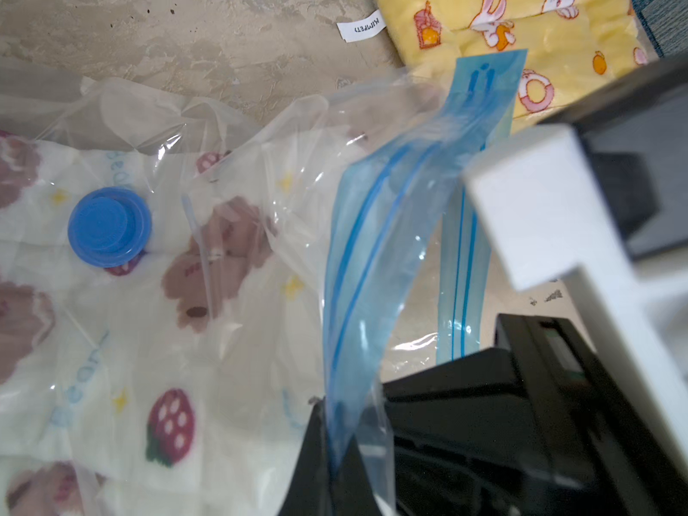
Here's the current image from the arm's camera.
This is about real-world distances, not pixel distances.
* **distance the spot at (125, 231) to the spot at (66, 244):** 5 centimeters
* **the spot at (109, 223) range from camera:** 20 centimeters
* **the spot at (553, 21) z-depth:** 35 centimeters
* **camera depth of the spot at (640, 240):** 5 centimeters
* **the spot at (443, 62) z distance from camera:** 29 centimeters
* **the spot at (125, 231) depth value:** 20 centimeters
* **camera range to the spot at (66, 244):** 20 centimeters
